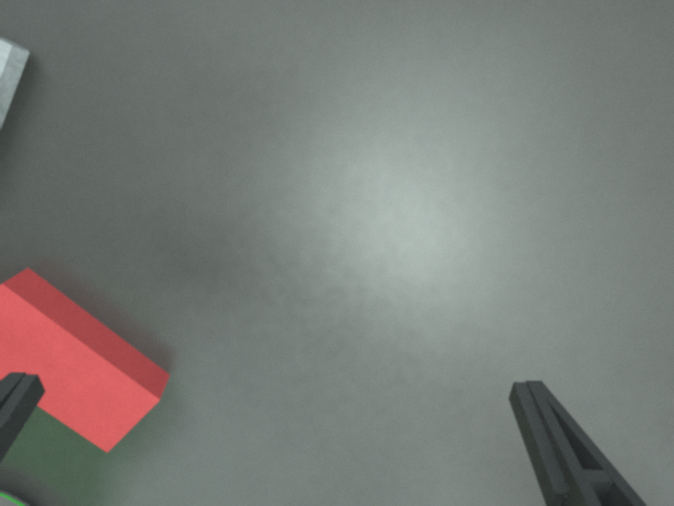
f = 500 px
[INFO] estimated depth of the block seen at column 75, row 361 (mm): 120
[INFO] nearest pick (the spot at pixel column 609, row 316, the spot at pixel column 86, row 183): spot at pixel column 86, row 183
[INFO] distance camera to the spot at pixel column 274, row 125 (mm): 122
[INFO] closest to lens, the spot at pixel column 658, row 408 or the spot at pixel column 420, row 67: spot at pixel column 420, row 67
[INFO] camera-to-spot at pixel column 488, row 415 distance (mm): 152
[INFO] depth to the spot at pixel column 637, row 239 (mm): 142
